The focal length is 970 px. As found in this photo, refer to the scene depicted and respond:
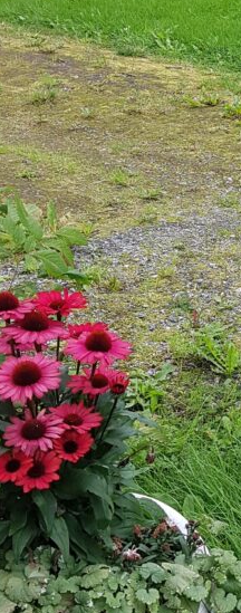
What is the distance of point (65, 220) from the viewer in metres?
4.00

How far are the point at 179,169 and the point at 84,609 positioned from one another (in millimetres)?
3250

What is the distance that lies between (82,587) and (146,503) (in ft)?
0.78

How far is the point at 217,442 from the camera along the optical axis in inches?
102

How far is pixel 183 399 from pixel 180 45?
3989 mm

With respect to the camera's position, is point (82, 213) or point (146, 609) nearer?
point (146, 609)

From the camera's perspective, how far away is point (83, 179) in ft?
14.7

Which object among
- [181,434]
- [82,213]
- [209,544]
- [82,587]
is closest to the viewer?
[82,587]

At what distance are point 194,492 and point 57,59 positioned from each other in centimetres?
438

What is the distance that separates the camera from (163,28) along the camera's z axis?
6.59 metres

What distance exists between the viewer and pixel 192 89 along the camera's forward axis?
18.4ft

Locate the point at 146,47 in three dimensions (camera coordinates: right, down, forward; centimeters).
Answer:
(17, -172, 636)

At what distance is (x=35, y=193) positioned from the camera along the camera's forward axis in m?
4.34

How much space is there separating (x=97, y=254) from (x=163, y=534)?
2.12 meters

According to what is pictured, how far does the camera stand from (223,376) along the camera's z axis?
2.98 m

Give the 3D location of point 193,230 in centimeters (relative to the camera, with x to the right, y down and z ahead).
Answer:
(30, -31, 395)

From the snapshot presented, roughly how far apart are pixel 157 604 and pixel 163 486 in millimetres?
802

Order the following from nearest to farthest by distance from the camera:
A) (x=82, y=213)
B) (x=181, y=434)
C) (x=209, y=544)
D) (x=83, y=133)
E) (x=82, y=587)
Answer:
(x=82, y=587) → (x=209, y=544) → (x=181, y=434) → (x=82, y=213) → (x=83, y=133)

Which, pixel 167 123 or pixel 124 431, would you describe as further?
pixel 167 123

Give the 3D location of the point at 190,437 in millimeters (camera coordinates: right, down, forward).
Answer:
(188, 352, 2624)

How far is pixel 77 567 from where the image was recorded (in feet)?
5.28

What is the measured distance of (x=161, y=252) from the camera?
12.3ft

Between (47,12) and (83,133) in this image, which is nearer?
(83,133)
